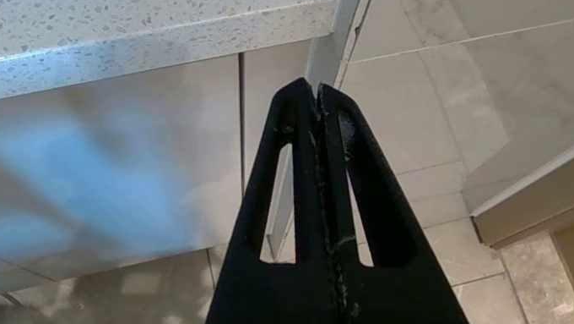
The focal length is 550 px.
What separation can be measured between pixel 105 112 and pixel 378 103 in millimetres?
222

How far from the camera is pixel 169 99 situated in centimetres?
42.5

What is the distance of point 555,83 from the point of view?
1.686 ft

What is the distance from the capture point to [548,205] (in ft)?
2.878

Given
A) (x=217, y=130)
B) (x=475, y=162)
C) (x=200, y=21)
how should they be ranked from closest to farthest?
(x=200, y=21)
(x=217, y=130)
(x=475, y=162)

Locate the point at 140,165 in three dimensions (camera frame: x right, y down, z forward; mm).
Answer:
(-147, 4, 540)

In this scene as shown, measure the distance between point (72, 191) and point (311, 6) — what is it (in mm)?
372

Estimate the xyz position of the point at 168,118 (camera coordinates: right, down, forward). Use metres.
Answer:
(-0.100, -0.037, 0.454)

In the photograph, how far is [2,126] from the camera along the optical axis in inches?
15.66

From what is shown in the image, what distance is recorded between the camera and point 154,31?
301mm

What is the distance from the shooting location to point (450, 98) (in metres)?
0.487

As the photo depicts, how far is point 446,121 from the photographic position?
54.5 cm

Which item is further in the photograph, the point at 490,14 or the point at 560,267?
the point at 560,267

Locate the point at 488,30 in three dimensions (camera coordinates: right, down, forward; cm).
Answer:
(14.0, -9.1, 37.7)

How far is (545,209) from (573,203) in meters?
0.068

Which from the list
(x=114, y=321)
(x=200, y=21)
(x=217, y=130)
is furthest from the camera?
(x=114, y=321)

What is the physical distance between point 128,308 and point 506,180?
0.697 meters

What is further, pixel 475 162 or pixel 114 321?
pixel 114 321

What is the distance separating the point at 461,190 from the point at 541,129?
0.744 ft

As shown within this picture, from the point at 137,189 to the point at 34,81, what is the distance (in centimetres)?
30.6

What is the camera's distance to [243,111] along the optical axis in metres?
0.475

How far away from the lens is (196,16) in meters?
0.304

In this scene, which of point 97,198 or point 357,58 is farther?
point 97,198
